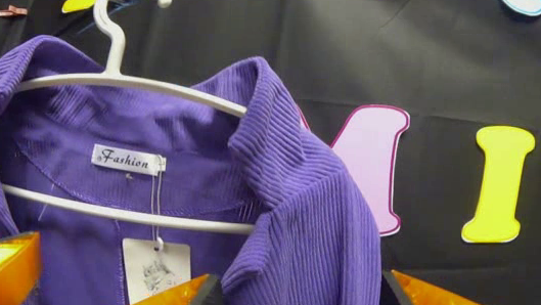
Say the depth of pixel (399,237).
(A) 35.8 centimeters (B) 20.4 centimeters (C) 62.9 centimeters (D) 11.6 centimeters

C

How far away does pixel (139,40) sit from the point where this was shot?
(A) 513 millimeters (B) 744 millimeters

B

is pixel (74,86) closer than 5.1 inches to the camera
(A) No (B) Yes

A

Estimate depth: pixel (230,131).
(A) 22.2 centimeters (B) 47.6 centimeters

A

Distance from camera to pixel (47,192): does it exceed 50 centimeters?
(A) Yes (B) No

B

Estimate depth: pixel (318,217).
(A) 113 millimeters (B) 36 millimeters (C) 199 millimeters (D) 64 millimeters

C

